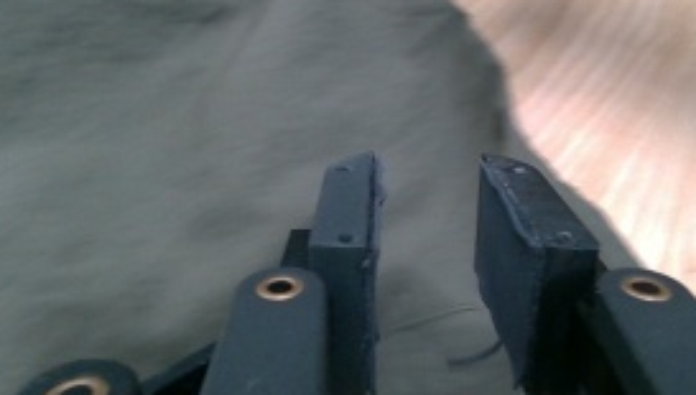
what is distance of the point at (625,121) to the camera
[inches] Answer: about 11 inches
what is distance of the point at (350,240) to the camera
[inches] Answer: about 3 inches
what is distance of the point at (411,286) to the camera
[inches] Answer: about 8 inches
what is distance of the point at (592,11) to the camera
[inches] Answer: about 12 inches
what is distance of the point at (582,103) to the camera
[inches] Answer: about 11 inches
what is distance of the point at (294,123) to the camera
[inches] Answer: about 10 inches
